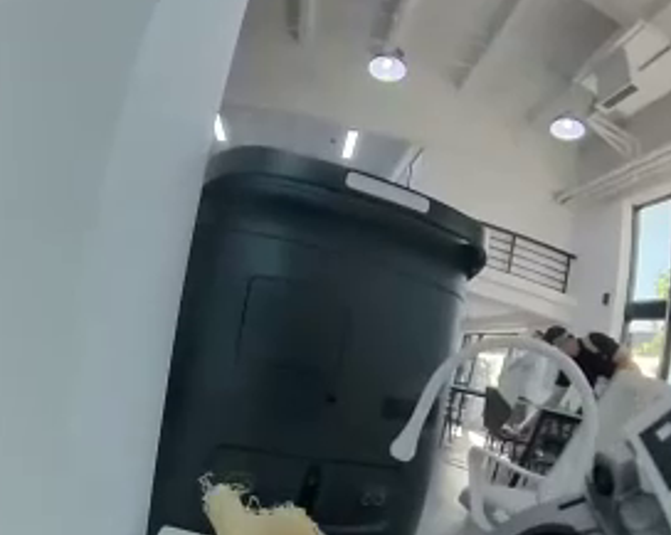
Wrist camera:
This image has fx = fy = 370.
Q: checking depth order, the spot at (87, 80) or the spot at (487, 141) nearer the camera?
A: the spot at (87, 80)
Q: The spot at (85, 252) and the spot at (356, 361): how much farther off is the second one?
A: 34.6 centimetres
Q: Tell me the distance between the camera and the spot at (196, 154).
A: 44.6 centimetres
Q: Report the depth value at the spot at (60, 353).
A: 20.9 centimetres
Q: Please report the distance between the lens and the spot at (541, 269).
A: 650.5 centimetres
